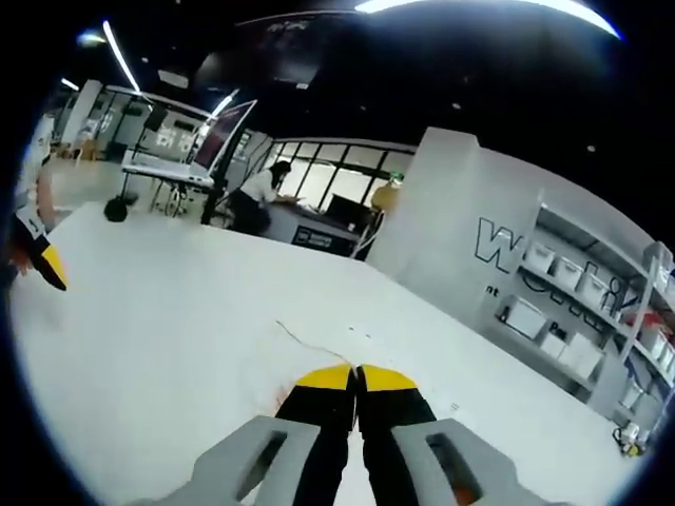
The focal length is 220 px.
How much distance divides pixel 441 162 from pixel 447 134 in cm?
47.7

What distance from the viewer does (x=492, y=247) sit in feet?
7.18

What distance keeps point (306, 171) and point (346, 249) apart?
3.17 metres

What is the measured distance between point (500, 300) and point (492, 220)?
93.5cm

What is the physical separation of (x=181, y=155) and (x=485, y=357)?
6363mm

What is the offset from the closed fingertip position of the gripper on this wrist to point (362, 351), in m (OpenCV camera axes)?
(0.009, 0.090, 0.218)

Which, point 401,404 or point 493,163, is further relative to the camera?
point 493,163

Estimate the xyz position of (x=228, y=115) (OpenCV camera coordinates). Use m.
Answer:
(-0.402, -0.489, 0.534)

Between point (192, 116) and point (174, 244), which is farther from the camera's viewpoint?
point (192, 116)

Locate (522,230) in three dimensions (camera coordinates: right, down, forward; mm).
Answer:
(1985, -377, 1981)

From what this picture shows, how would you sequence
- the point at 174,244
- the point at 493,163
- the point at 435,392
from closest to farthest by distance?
the point at 435,392
the point at 174,244
the point at 493,163

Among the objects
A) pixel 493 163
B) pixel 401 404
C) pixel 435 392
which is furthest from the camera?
pixel 493 163

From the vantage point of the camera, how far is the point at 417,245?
2621mm

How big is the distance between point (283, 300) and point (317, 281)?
0.617 ft

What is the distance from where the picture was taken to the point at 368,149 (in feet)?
13.32

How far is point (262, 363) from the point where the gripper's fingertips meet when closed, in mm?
158

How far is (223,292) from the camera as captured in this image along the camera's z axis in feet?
1.03

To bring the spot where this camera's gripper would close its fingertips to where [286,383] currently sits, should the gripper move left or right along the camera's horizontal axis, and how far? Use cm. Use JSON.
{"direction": "left", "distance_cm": 8.0}

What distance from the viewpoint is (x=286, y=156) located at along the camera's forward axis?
5.42 meters

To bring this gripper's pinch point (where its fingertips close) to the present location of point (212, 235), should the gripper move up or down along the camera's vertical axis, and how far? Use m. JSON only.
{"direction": "up", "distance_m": 0.130}

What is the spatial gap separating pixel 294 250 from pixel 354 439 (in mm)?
675

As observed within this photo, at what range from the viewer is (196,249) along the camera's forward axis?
1.304 ft

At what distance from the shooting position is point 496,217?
7.155 feet

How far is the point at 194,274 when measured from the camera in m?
0.31

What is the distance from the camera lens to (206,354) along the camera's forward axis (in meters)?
0.19

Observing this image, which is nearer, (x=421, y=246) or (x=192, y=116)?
(x=421, y=246)

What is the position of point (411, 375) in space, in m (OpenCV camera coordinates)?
(0.103, 0.187, 0.327)
